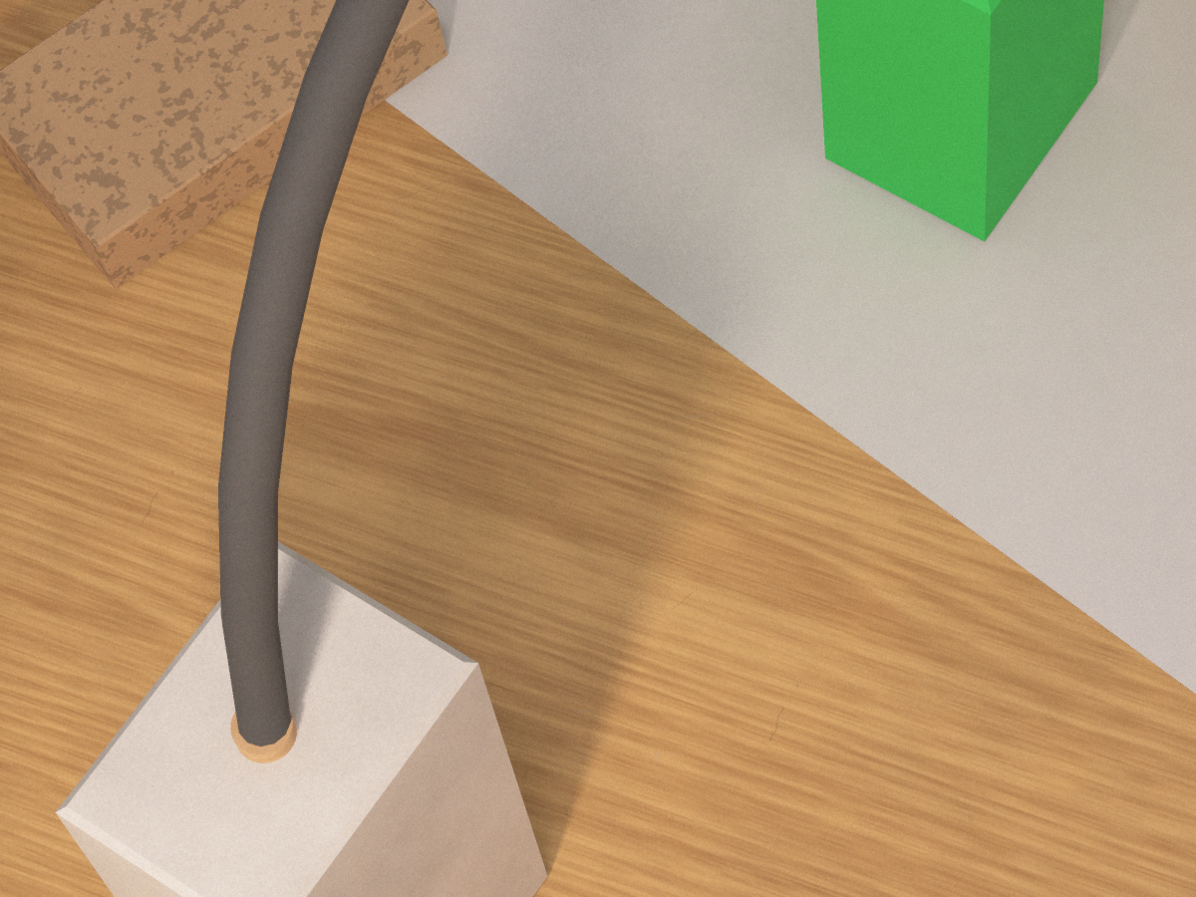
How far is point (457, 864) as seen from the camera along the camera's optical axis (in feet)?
2.41

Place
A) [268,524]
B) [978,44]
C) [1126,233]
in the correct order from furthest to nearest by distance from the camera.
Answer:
[1126,233] > [978,44] > [268,524]

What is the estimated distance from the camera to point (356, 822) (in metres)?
0.67

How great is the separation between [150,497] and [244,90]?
0.12 metres

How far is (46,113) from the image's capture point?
0.89 m

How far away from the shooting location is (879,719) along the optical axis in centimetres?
81.3

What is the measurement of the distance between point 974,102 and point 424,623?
19.3cm

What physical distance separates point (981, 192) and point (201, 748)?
11.15 inches

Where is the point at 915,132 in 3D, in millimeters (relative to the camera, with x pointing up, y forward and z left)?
(82, 842, -82)

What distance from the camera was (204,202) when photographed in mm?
886

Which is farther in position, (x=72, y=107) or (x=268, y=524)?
(x=72, y=107)

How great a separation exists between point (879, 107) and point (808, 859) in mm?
196

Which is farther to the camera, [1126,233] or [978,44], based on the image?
[1126,233]

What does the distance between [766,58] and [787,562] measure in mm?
154

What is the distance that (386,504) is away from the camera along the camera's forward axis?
0.85 m

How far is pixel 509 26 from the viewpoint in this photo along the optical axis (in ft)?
3.00

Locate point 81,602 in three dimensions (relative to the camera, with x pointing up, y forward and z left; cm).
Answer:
(-4.0, 84.8, 13.5)

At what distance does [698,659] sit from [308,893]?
0.620ft

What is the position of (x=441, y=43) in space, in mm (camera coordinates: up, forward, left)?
(113, 906, 44)

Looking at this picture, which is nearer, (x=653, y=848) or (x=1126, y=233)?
(x=653, y=848)

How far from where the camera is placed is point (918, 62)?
0.81 metres

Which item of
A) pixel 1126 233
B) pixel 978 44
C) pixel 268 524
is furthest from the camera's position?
pixel 1126 233

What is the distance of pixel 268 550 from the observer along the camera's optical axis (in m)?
0.62
